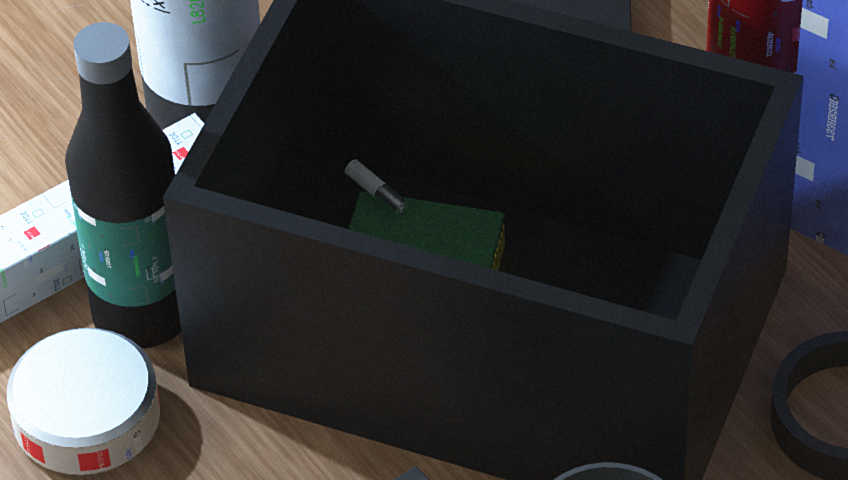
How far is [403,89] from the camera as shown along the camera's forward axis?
1944 mm

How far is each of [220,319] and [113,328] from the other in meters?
0.099

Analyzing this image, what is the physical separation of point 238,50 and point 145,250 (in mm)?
169

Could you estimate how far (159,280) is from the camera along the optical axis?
189.3 cm

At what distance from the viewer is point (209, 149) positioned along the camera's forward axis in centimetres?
180.5

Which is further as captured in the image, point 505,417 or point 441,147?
point 441,147

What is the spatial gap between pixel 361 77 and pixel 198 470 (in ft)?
0.838

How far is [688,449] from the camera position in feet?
5.869

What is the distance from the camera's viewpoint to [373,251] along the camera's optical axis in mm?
1756

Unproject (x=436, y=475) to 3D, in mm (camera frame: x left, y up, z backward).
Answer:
(-7, -133, -1870)

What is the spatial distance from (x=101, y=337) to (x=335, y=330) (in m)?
0.157

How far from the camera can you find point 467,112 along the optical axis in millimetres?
1938

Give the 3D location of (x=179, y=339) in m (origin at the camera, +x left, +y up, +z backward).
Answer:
(0.144, -0.058, -1.938)

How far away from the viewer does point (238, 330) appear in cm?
185.4

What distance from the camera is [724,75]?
1.832 metres
